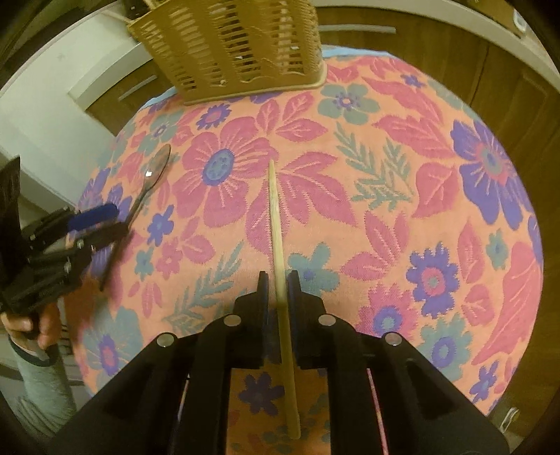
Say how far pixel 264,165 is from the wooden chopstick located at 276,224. Roughly 0.052 m.
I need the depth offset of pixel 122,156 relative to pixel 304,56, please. Roughly 0.081 m.
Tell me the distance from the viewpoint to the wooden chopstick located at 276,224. Roughly 0.143 m.
